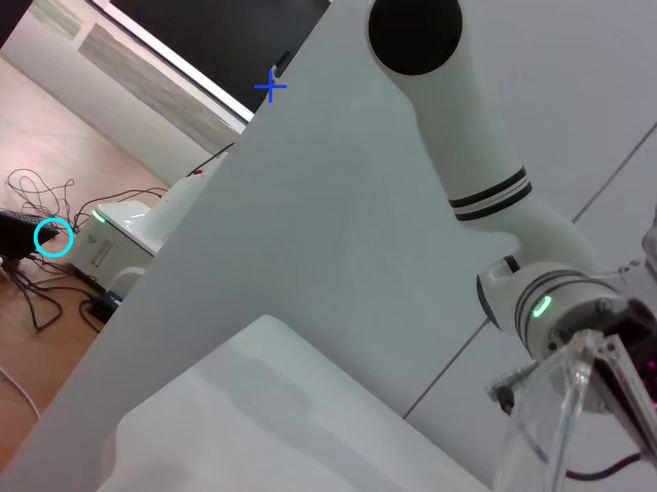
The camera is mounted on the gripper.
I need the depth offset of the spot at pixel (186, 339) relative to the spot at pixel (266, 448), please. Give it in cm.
roughly 33.7 cm
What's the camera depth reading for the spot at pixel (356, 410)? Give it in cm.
roughly 71.0 cm
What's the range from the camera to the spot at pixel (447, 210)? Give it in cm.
roughly 75.8 cm
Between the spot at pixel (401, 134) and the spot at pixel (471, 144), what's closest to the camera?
the spot at pixel (471, 144)
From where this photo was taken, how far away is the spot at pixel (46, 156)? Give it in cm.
roughly 307.1 cm
